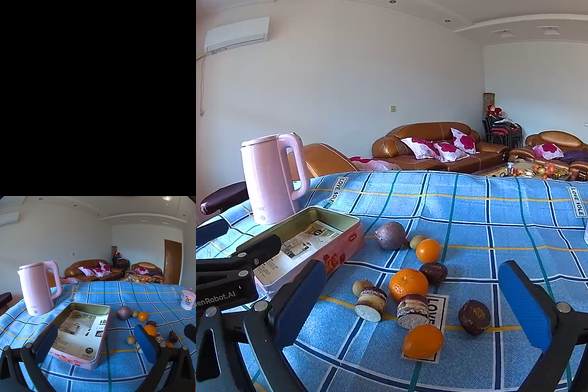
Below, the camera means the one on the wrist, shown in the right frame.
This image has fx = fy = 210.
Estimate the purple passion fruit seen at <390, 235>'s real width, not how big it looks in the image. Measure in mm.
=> 48
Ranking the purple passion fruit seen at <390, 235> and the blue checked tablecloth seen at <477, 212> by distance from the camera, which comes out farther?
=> blue checked tablecloth
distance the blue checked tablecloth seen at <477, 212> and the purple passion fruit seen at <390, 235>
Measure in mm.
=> 204
